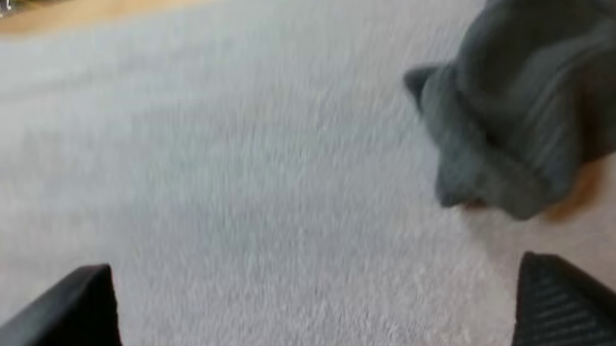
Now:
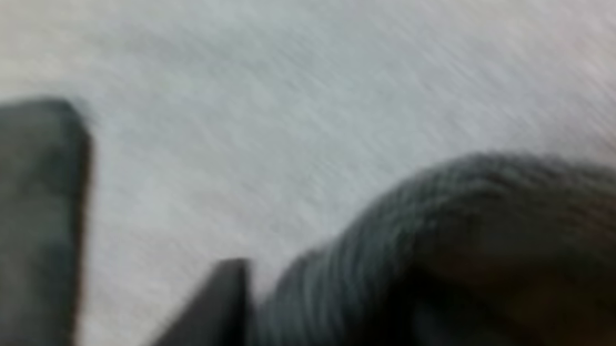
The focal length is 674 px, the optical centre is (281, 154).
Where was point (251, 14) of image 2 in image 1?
[85, 243]
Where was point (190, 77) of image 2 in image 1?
[44, 282]
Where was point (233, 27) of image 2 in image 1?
[74, 251]
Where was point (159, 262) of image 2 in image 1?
out of view
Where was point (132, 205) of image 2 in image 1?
out of view
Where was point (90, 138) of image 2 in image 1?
out of view
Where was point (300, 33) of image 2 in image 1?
[110, 253]
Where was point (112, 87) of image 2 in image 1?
out of view
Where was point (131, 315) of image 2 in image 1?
out of view
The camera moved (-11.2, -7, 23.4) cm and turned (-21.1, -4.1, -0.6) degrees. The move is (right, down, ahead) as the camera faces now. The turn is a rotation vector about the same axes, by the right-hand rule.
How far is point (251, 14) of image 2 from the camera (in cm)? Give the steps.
Same point in image 1: (85, 243)
Lens distortion: small
Corrected for the turn = (85, 243) rotated by (21.1, 4.1, 0.6) degrees = (134, -10)
Shift in x = 134 - 251 = -117 px
Pixels from centre = 134 - 281 = -147 px
Depth = (focal length * move right - pixels from centre * move ahead) / shift = (674 * (-11.2) - (-147) * 23.4) / (-117) = (-7548.8 - (-3439.8)) / (-117) = -4109 / (-117) = 35.1 cm
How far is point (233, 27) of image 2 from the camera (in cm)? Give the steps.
Same point in image 1: (74, 251)
Lens distortion: small
Corrected for the turn = (74, 251) rotated by (21.1, 4.1, 0.6) degrees = (124, -2)
Shift in x = 124 - 233 = -109 px
Pixels from centre = 124 - 281 = -157 px
Depth = (focal length * move right - pixels from centre * move ahead) / shift = (674 * (-11.2) - (-157) * 23.4) / (-109) = (-7548.8 - (-3673.8)) / (-109) = -3875 / (-109) = 35.6 cm
